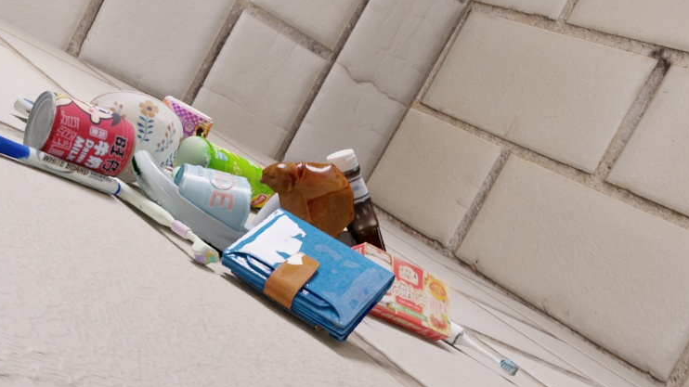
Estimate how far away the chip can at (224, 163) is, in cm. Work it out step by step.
Edges: (179, 144), (272, 195)
Actual size across the view ≈ 16.2 cm
Size in the image = √((272 − 179)² + (195 − 144)²) = 106 px
Focal length ≈ 850 px
Depth = focal length × actual size ÷ size in the image = 850 × 16.2 ÷ 106 = 129.9 cm
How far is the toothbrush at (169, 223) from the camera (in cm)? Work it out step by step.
Edges: (118, 184), (214, 263)
Actual size across the view ≈ 11.8 cm
Size in the image = √((214 − 118)² + (263 − 184)²) = 124 px
Depth = focal length × actual size ÷ size in the image = 850 × 11.8 ÷ 124 = 80.9 cm
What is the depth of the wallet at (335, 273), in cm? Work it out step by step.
Edges: (244, 234), (371, 309)
Actual size across the view ≈ 13.3 cm
Size in the image = √((371 − 244)² + (309 − 234)²) = 147 px
Depth = focal length × actual size ÷ size in the image = 850 × 13.3 ÷ 147 = 76.9 cm
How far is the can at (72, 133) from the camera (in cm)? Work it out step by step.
Edges: (28, 114), (133, 152)
Actual size across the view ≈ 10.9 cm
Size in the image = √((133 − 28)² + (152 − 114)²) = 112 px
Depth = focal length × actual size ÷ size in the image = 850 × 10.9 ÷ 112 = 82.7 cm
